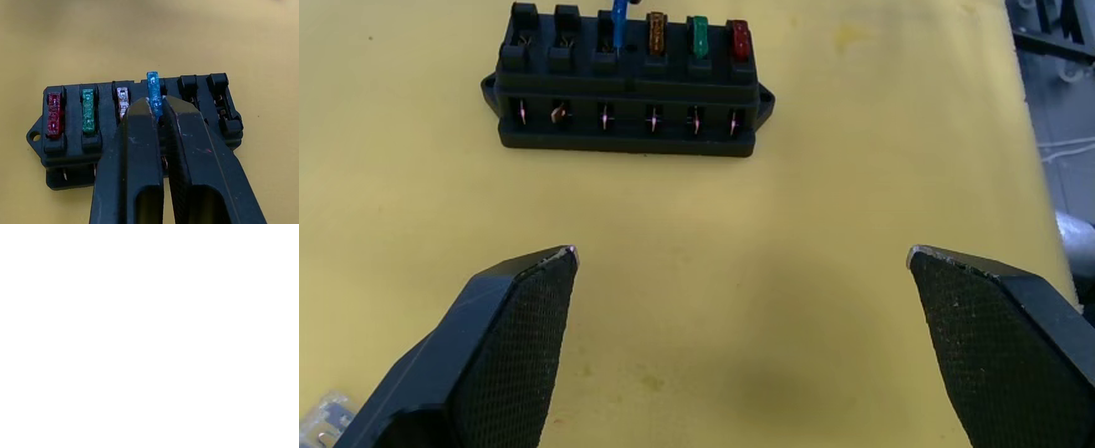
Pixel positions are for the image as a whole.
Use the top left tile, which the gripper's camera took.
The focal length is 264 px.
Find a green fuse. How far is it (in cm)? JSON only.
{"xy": [89, 111], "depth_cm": 12.0}
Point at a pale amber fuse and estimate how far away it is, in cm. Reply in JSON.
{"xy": [121, 103], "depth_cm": 12.5}
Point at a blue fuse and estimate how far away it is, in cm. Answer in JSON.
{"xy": [153, 88], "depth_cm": 10.9}
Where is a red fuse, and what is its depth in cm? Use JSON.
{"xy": [54, 111], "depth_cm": 11.9}
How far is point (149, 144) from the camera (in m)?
0.067
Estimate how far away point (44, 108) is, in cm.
12.2
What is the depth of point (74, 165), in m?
0.117
